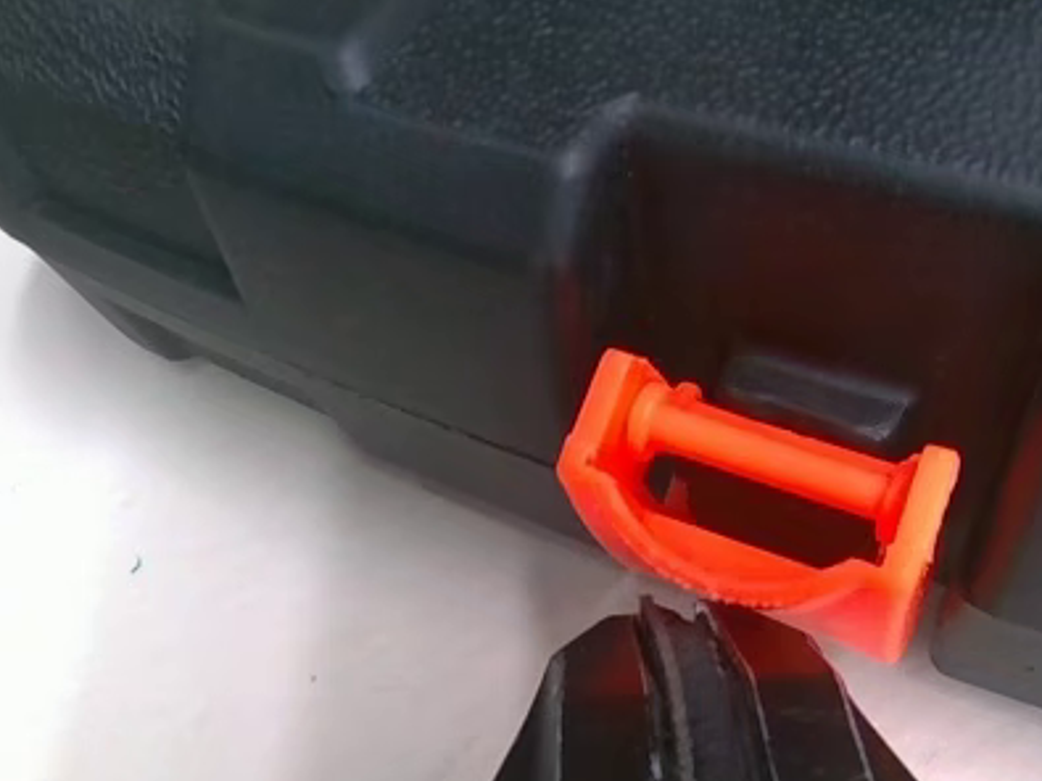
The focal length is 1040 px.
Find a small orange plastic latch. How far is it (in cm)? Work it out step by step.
Location: (639, 418)
Edge pixels: (565, 448), (932, 558)
Apparent size = √((932 - 565)² + (558 - 448)²) = 383 px
Actual size ≈ 2.8 cm
Distance = focal length × actual size / apparent size = 1040 × 2.8 / 383 = 7.6 cm
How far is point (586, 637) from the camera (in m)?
0.084
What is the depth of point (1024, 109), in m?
0.068
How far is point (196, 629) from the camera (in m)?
0.133
